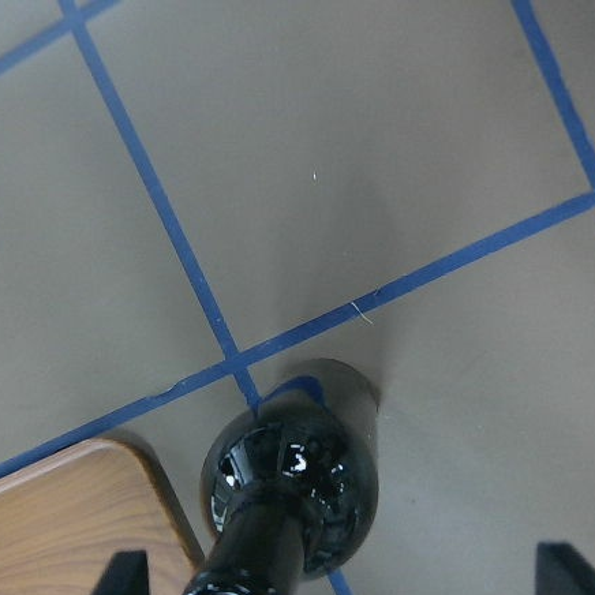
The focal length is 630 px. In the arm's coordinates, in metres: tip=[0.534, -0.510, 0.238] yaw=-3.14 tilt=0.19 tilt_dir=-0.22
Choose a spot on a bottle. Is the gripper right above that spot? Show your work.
Bottle: at (294, 491)
Where the gripper would land: (364, 460)
Gap right in the image ~ -0.024 m
Gap up in the image ~ -0.004 m
Image right, in the arm's axes = (cos(yaw), sin(yaw)) = (cos(-3.14), sin(-3.14)) = (-1.000, -0.002)
Image up, in the arm's axes = (-sin(yaw), cos(yaw)) = (0.002, -1.000)
Move = gap right * image right + gap up * image up = -0.024 * (-1.000, -0.002) + (-0.004) * (0.002, -1.000) = (0.024, 0.004) m
New position = tip + move = (0.534, -0.510) + (0.024, 0.004) = (0.558, -0.506) m
Length of the move = sqrt(0.024**2 + 0.004**2) = 0.024 m
Lined up (within 0.02 m)? 0.024 >= 0.02, so no
